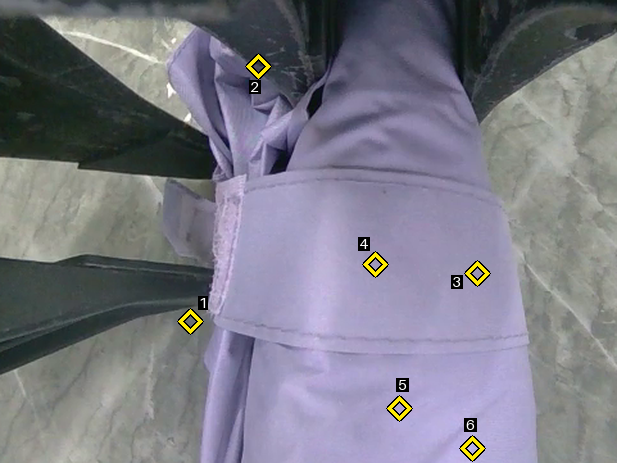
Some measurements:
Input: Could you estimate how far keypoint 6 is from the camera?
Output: ~9.5 cm
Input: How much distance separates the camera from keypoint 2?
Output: ~9.2 cm
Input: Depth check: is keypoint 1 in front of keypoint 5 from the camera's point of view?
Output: no
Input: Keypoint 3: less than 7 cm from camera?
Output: no
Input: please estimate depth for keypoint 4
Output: ~9.0 cm
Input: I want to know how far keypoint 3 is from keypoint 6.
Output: ~3.0 cm
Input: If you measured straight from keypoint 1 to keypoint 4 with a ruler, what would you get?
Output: ~9.8 cm
